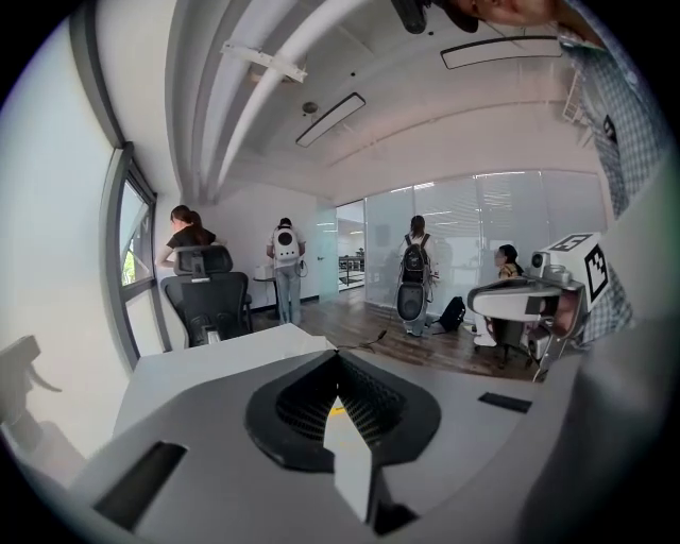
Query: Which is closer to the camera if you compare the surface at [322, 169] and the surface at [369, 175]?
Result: the surface at [369, 175]
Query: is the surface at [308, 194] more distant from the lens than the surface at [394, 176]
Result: yes
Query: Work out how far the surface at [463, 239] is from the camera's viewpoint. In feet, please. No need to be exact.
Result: 7 feet
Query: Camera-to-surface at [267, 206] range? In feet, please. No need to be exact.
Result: 9 feet
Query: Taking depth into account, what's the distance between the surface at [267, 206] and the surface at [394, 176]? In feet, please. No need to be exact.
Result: 8 feet
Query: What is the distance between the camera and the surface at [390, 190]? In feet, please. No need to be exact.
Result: 10 feet
